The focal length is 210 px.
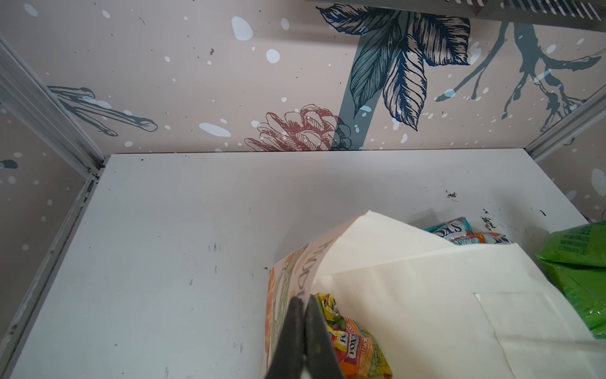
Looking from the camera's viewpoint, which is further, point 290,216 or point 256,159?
point 256,159

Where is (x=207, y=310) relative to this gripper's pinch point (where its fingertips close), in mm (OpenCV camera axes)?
(-146, 133, 239)

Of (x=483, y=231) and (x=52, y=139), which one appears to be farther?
(x=483, y=231)

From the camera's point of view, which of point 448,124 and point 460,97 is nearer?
point 460,97

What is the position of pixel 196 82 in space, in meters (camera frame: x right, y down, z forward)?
(-0.195, -0.175, 0.392)

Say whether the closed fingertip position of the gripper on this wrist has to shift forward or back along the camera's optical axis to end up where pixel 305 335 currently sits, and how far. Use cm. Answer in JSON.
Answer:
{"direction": "back", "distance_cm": 1.8}

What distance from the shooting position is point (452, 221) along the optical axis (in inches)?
16.24

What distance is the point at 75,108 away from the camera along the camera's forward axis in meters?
0.39

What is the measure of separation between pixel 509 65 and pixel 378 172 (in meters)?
0.34

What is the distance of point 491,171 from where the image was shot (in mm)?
579

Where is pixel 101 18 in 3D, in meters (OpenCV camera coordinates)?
(-0.286, -0.221, 0.303)

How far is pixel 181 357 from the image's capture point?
300 millimetres

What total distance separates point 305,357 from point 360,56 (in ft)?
1.46

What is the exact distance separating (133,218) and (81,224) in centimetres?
8.1

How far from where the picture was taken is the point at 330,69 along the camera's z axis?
16.17 inches

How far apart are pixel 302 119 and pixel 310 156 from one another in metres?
0.09

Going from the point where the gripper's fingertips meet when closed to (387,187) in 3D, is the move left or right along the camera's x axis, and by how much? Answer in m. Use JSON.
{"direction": "right", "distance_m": 0.202}

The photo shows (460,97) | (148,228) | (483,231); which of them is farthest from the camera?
(460,97)

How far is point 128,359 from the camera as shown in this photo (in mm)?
292

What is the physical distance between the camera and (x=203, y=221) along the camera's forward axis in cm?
40.8

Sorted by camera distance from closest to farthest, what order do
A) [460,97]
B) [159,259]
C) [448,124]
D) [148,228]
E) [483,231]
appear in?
[159,259] < [148,228] < [483,231] < [460,97] < [448,124]

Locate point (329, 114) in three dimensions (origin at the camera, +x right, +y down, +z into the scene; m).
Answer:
(0.062, -0.151, 0.488)

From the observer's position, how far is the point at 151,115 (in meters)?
0.43

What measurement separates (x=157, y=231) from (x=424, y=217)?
21.33 inches

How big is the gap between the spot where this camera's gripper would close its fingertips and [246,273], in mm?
305

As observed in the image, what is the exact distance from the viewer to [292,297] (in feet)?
0.30

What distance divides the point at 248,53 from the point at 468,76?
18.25 inches
